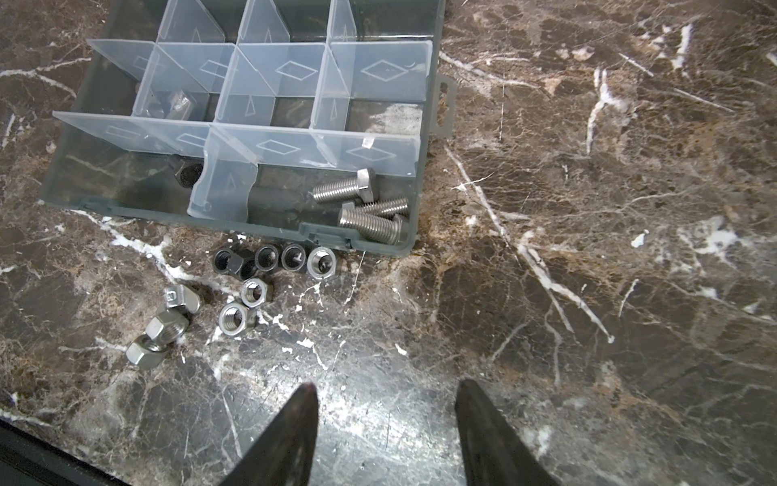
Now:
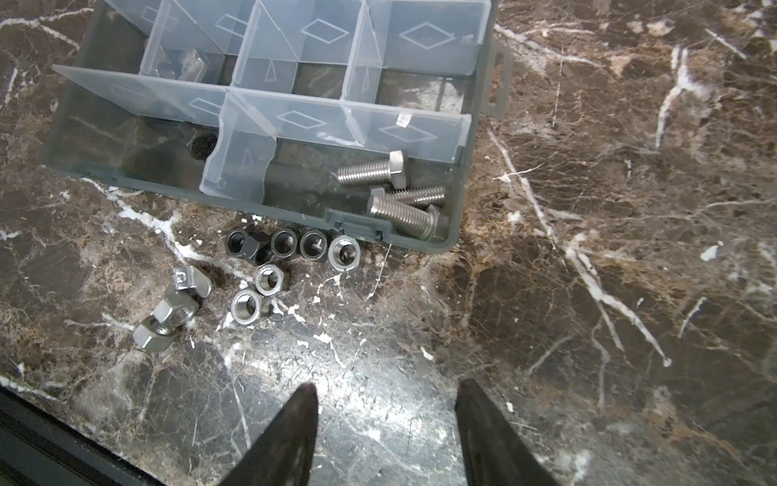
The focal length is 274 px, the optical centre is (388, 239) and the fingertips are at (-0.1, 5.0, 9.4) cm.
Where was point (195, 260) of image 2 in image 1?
[184, 280]
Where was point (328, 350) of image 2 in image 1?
[311, 354]
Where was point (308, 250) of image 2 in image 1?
[289, 263]
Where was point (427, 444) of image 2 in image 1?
[405, 434]
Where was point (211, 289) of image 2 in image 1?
[199, 305]
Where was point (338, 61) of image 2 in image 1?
[311, 94]
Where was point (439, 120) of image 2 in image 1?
[395, 141]
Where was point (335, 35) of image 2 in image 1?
[306, 73]
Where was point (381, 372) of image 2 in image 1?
[360, 370]
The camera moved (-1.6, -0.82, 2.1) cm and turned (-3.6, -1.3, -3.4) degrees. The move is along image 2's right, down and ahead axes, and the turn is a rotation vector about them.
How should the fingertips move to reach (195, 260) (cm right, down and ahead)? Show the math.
In image 1: (184, 280)
Lens distortion: small, but non-square pixels can throw off triangulation
Depth ≈ 21.9 cm
Right of the camera = (x - centre x) * depth / focal length = (195 - 388) * 21.9 / 274 = -15.4 cm
Down from the camera = (y - centre y) * depth / focal length = (260 - 239) * 21.9 / 274 = 1.7 cm
From the fingertips = (right, down, depth) - fingertips = (-15.4, 1.7, 21.9) - (-0.1, 5.0, 9.4) = (-15.3, -3.3, 12.5) cm
Would closing now pinch that exact spot? no
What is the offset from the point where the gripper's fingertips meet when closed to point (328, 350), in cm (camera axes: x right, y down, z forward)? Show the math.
In image 1: (311, 354)
Lens distortion: small
Corrected for the turn = (311, 354) rotated by (3.6, 1.3, 3.4) degrees = (313, 329)
Disparity in y = 329 - 350 = -21 px
Pixels from centre = 329 - 239 = 90 px
Depth = (focal length * move down - pixels from centre * move ahead) / disparity = (274 * (-0.82) - 90 * 2.1) / (-21) = (-224.68 - 189) / (-21) = -413.68 / (-21) = 19.7 cm
Right of the camera ≈ -4.3 cm
Down from the camera ≈ 7.4 cm
From the fingertips = (right, down, depth) - fingertips = (-4.3, 7.4, 19.7) - (-0.1, 5.0, 9.4) = (-4.2, 2.4, 10.3) cm
Would closing now pinch that exact spot? no
